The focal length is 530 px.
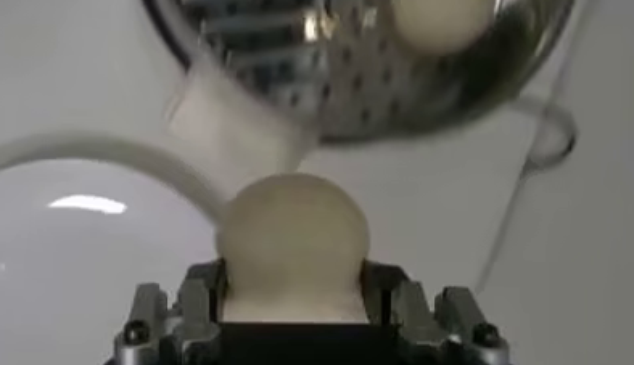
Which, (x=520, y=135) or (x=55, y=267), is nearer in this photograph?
(x=55, y=267)

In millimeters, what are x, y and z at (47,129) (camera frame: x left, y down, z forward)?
(240, -47, 445)

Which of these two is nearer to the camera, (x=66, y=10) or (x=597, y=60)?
(x=66, y=10)

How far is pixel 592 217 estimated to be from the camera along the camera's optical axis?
548 millimetres

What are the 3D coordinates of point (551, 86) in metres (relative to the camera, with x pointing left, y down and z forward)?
(-0.273, -0.114, 0.637)

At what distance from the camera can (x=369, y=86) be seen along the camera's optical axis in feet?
1.242

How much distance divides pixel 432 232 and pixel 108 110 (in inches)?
13.94

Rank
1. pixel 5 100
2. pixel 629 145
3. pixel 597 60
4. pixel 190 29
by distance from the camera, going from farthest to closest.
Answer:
pixel 597 60
pixel 629 145
pixel 5 100
pixel 190 29

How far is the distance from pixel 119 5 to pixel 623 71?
0.519m

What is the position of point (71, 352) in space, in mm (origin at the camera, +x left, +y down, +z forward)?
(220, 152, 461)

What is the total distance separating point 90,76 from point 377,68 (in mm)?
260

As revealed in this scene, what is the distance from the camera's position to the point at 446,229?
1.928 feet

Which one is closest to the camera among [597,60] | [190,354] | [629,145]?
[190,354]

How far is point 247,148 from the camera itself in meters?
0.508

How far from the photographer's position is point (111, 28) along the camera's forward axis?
18.11 inches

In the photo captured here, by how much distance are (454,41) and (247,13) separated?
14.4cm

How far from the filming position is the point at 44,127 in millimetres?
444

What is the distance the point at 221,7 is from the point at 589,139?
420 mm

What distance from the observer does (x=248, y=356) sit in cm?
14.9

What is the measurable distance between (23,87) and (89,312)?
0.686ft

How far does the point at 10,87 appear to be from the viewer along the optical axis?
1.422 feet

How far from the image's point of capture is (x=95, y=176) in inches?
17.52

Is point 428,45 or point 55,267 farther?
point 55,267
